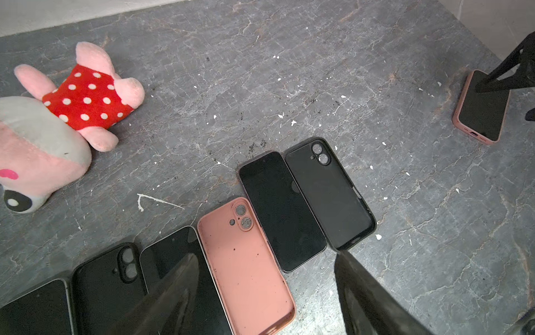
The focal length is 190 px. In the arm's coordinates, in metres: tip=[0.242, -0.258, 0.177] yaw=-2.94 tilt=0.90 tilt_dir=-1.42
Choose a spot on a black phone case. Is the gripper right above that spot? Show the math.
Black phone case: pixel (104, 297)
Going straight down, the gripper lands at: (258, 257)
Gap right in the image ≈ -0.178 m
Gap up in the image ≈ -0.038 m
Image right, in the arm's axes = (cos(yaw), sin(yaw)) = (cos(-2.94), sin(-2.94)) = (-0.980, -0.200)
Image up, in the arm's axes = (-sin(yaw), cos(yaw)) = (0.200, -0.980)
Move = gap right × image right + gap up × image up = -0.178 × (-0.980, -0.200) + (-0.038) × (0.200, -0.980) = (0.167, 0.073) m
New position = tip + move = (0.242, -0.258) + (0.167, 0.073) = (0.409, -0.185) m
Distance to move = √(0.167² + 0.073²) = 0.182 m
Lined up (within 0.02 m)? 0.182 ≥ 0.02, so no
